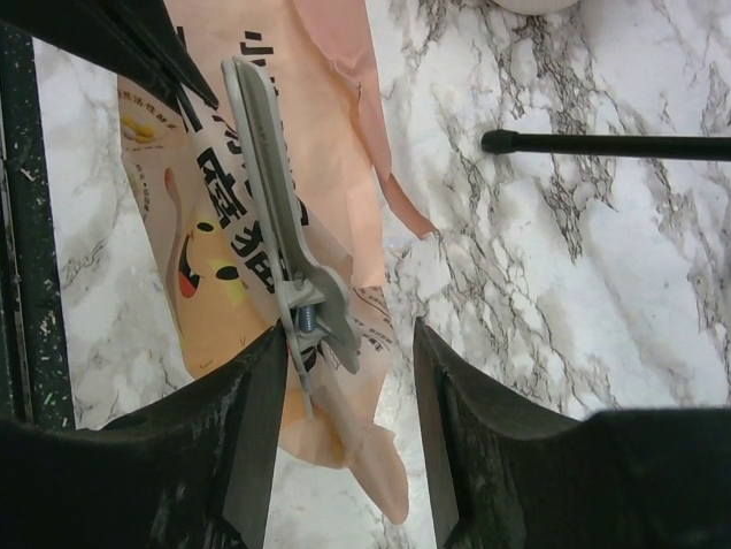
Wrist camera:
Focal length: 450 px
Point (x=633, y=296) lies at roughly 356 mm from the camera.
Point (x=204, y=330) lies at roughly 231 mm from the camera.
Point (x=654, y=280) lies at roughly 359 mm from the camera.
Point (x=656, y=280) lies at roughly 359 mm from the camera.
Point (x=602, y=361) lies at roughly 348 mm from the camera.
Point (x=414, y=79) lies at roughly 351 mm from the camera.
